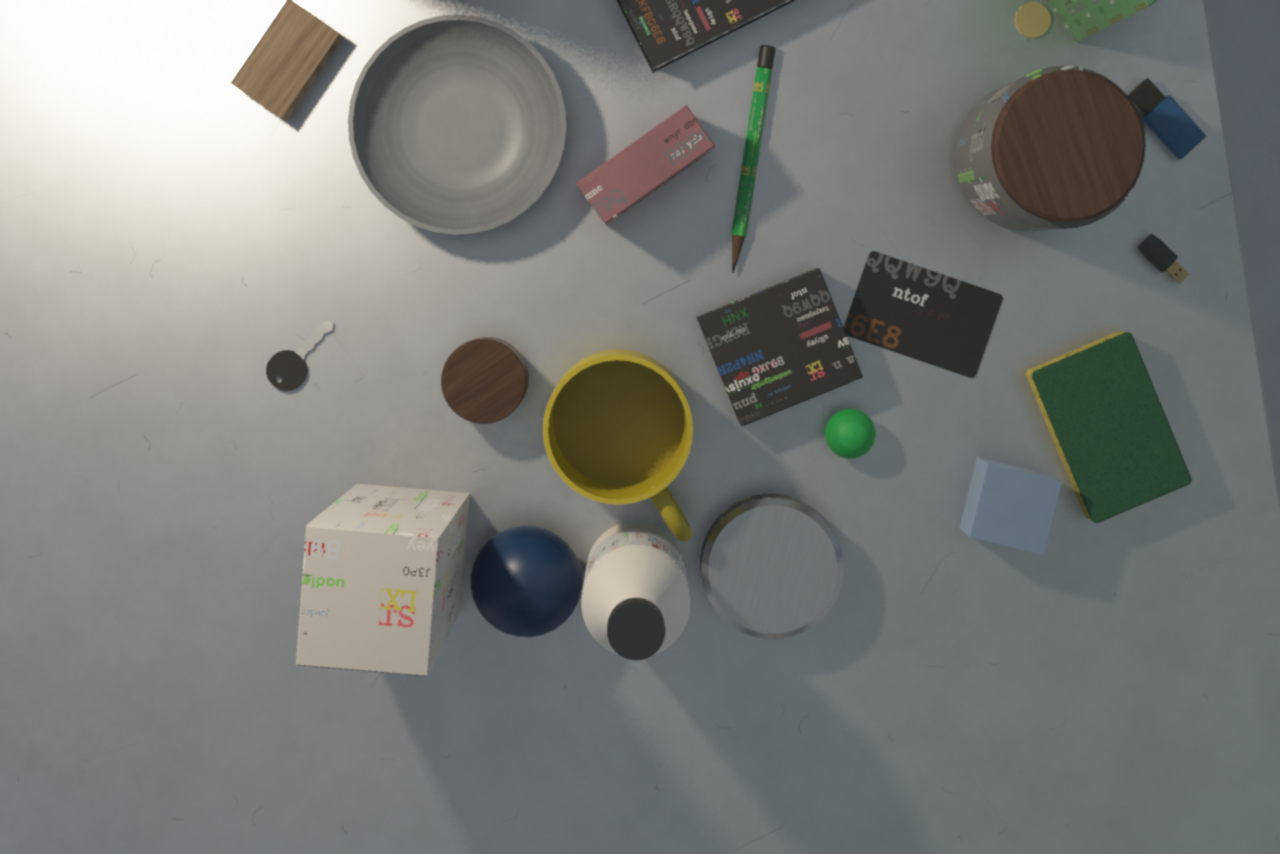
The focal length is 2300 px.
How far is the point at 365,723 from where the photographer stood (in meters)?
1.41

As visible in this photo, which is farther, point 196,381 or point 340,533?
point 196,381

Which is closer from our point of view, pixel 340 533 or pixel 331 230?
pixel 340 533

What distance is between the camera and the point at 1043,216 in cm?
125.1

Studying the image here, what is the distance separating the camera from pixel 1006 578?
1.41 m

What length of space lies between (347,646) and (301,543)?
228 millimetres

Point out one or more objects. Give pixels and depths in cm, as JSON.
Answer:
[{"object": "mug", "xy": [621, 432], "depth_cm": 139.3}, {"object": "can", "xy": [771, 566], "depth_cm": 136.8}]

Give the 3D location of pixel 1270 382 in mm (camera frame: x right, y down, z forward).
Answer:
(640, -45, 2334)

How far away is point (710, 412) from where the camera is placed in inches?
54.98

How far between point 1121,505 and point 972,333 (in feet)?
0.45

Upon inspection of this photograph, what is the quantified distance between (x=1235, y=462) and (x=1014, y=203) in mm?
252

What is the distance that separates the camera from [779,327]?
136.3 cm

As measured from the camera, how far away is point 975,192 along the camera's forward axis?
1.33 meters

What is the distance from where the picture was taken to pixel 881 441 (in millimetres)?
1398

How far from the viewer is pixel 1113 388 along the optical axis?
4.495 ft

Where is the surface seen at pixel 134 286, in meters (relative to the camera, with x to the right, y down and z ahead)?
(-0.306, -0.085, 1.390)

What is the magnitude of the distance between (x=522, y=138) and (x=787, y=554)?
11.62 inches
